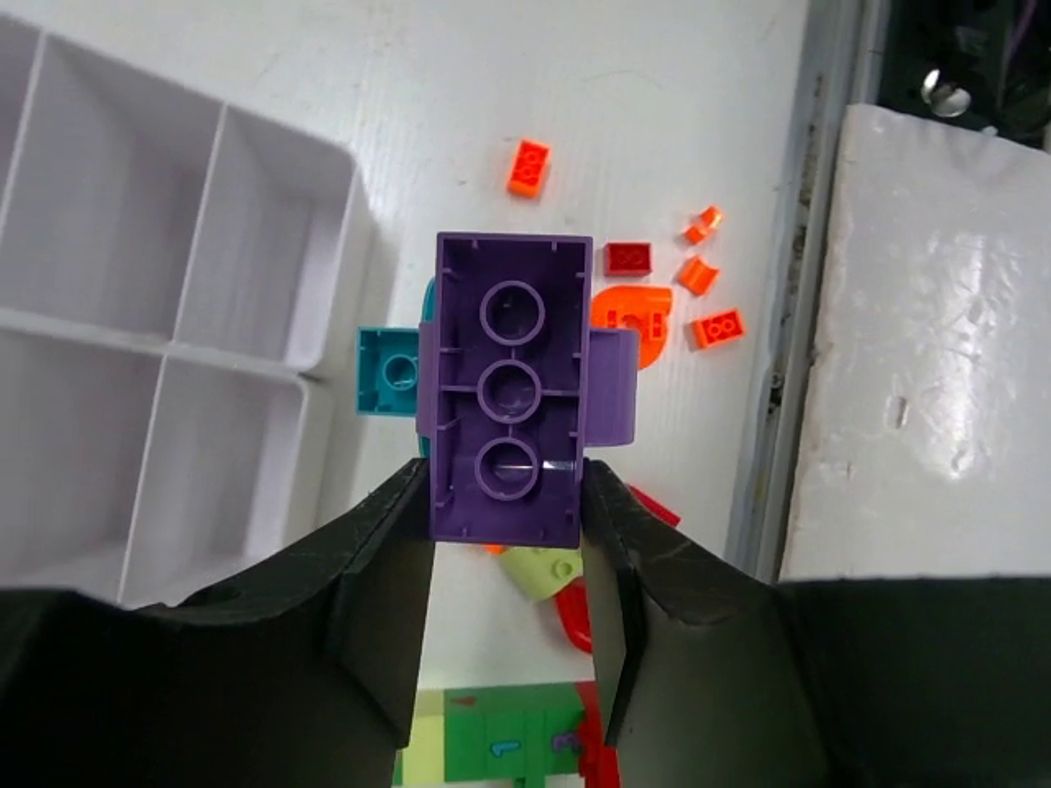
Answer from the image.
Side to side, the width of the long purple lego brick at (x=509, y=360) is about 31 millimetres.
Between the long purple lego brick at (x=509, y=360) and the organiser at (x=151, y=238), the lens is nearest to the long purple lego brick.
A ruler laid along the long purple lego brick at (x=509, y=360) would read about 63 millimetres.
